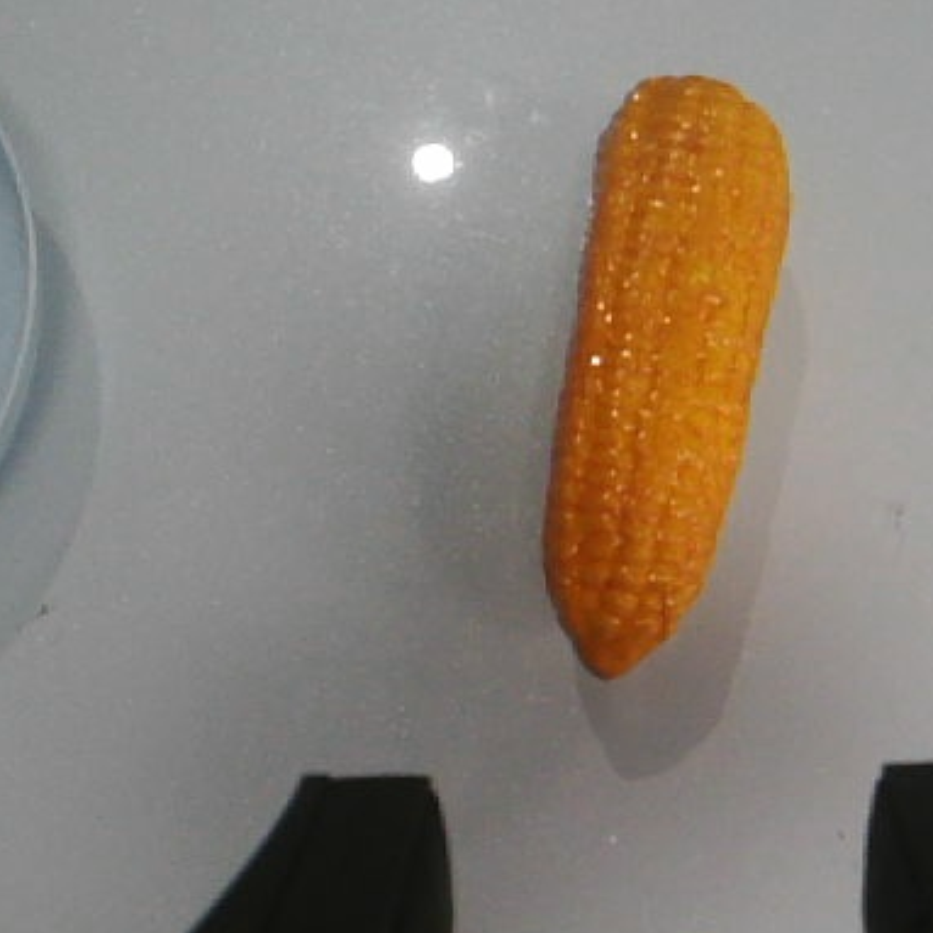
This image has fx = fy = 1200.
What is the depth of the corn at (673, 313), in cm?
26.8
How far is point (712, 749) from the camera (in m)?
0.271
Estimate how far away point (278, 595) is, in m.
0.279
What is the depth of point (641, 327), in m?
0.252
